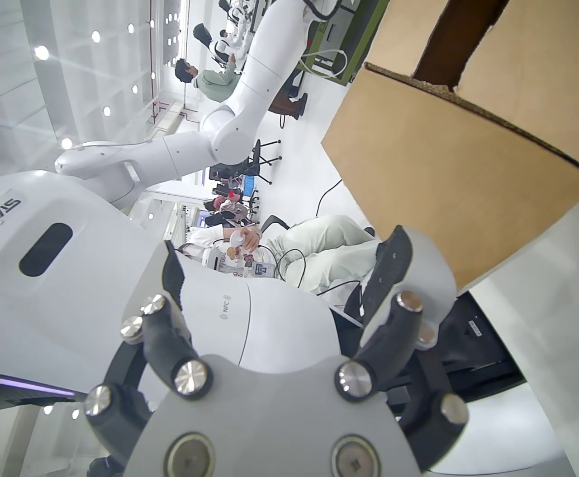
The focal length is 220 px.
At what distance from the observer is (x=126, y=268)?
266mm

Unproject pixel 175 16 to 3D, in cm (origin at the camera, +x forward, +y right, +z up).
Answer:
(482.1, -250.5, 518.0)

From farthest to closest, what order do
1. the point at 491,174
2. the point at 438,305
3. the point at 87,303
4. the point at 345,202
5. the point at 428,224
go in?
the point at 345,202, the point at 87,303, the point at 428,224, the point at 491,174, the point at 438,305

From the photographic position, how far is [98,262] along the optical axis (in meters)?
0.25

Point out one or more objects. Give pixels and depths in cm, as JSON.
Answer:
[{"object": "box wall", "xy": [452, 180], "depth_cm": 15.6}]

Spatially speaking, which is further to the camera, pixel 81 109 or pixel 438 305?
pixel 81 109

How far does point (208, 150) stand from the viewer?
1.499ft

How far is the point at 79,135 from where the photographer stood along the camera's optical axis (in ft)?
13.50

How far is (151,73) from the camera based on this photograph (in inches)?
213.20

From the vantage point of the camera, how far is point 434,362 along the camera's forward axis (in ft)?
0.23

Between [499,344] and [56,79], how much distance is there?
6.05m

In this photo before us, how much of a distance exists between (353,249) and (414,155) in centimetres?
72.8

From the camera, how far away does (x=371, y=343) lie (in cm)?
6.5

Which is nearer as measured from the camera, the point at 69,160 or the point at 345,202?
the point at 69,160

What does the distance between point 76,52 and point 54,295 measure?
5846 millimetres

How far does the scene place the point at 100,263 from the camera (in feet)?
0.81

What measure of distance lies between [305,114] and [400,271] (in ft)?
10.49

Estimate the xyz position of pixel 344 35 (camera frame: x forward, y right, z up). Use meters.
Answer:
(1.502, 0.482, 1.452)
